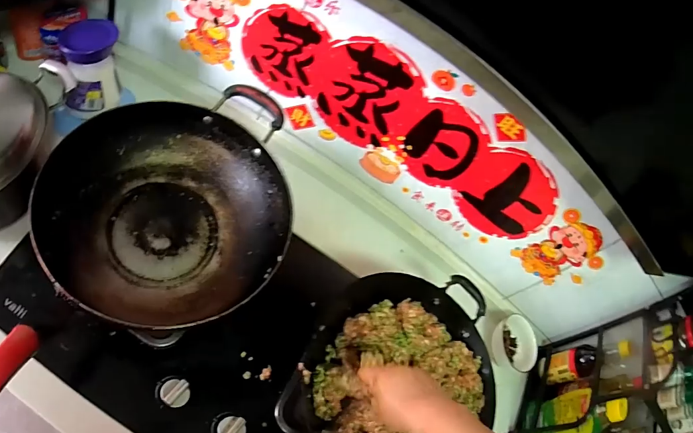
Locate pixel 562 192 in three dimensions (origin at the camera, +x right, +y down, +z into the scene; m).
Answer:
(0.352, -0.051, 0.590)

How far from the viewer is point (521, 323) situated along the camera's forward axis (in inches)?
31.52

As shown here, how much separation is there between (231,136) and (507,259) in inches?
20.82

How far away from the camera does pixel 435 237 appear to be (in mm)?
765

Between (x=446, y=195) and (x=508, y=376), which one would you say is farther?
(x=508, y=376)

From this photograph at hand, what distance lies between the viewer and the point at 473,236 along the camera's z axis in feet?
2.40

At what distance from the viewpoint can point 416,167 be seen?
675 mm

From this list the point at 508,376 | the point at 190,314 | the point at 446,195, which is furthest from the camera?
the point at 508,376

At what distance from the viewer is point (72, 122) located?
0.57 meters

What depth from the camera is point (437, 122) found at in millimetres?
611

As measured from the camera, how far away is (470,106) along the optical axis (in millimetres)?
558

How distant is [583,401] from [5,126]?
1022 millimetres

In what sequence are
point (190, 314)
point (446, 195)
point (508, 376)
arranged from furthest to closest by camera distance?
point (508, 376) > point (446, 195) > point (190, 314)

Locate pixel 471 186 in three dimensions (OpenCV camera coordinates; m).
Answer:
(0.211, -0.054, 0.658)

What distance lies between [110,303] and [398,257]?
0.52 meters

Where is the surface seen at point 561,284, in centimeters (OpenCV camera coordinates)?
(49.8, 12.4, 82.3)

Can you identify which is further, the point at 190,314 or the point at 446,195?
the point at 446,195

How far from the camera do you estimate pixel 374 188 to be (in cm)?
74.2

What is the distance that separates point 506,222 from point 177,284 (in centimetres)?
54.5

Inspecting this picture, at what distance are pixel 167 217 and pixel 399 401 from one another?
0.39m

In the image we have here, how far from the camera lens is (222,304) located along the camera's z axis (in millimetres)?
475

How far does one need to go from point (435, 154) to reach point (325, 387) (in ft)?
1.28
